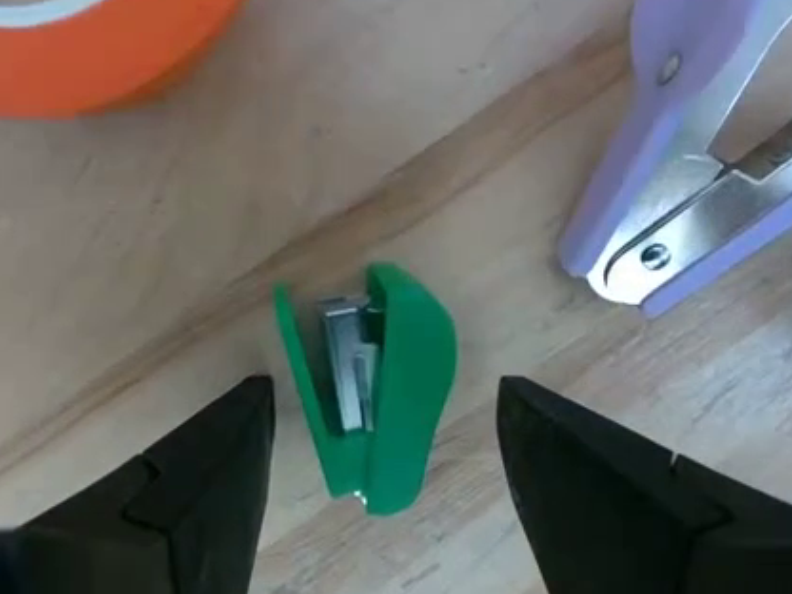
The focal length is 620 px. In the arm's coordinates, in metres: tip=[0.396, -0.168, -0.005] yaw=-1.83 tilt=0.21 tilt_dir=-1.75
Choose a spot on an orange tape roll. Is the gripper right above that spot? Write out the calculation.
Orange tape roll: at (33, 18)
Where the gripper would land: (380, 397)
Offset right in the image ≈ -0.044 m
Offset up in the image ≈ 0.060 m
Image right, in the arm's axes = (cos(yaw), sin(yaw)) = (cos(-1.83), sin(-1.83)) = (-0.256, -0.967)
Image up, in the arm's axes = (-sin(yaw), cos(yaw)) = (0.967, -0.256)
Move = offset right × image right + offset up × image up = -0.044 × (-0.256, -0.967) + 0.060 × (0.967, -0.256) = (0.069, 0.027) m
New position = tip + move = (0.396, -0.168) + (0.069, 0.027) = (0.465, -0.141) m
Length of the move = √(0.069² + 0.027²) = 0.074 m
Lined up (within 0.02 m)? 0.074 ≥ 0.02, so no
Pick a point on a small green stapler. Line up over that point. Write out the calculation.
Small green stapler: at (370, 395)
Where the gripper would land: (380, 397)
Offset right in the image ≈ -0.007 m
Offset up in the image ≈ 0.011 m
Image right, in the arm's axes = (cos(yaw), sin(yaw)) = (cos(-1.83), sin(-1.83)) = (-0.256, -0.967)
Image up, in the arm's axes = (-sin(yaw), cos(yaw)) = (0.967, -0.256)
Move = offset right × image right + offset up × image up = -0.007 × (-0.256, -0.967) + 0.011 × (0.967, -0.256) = (0.012, 0.004) m
New position = tip + move = (0.396, -0.168) + (0.012, 0.004) = (0.408, -0.164) m
Length of the move = √(0.012² + 0.004²) = 0.013 m
Lined up already (within 0.02 m)? 0.013 < 0.02, so yes
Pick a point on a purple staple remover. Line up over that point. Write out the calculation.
Purple staple remover: at (697, 151)
Where the gripper would land: (380, 397)
Offset right in the image ≈ 0.038 m
Offset up in the image ≈ 0.044 m
Image right, in the arm's axes = (cos(yaw), sin(yaw)) = (cos(-1.83), sin(-1.83)) = (-0.256, -0.967)
Image up, in the arm's axes = (-sin(yaw), cos(yaw)) = (0.967, -0.256)
Move = offset right × image right + offset up × image up = 0.038 × (-0.256, -0.967) + 0.044 × (0.967, -0.256) = (0.033, -0.048) m
New position = tip + move = (0.396, -0.168) + (0.033, -0.048) = (0.429, -0.216) m
Length of the move = √(0.033² + (-0.048)²) = 0.058 m
Lined up already (within 0.02 m)? 0.058 ≥ 0.02, so no
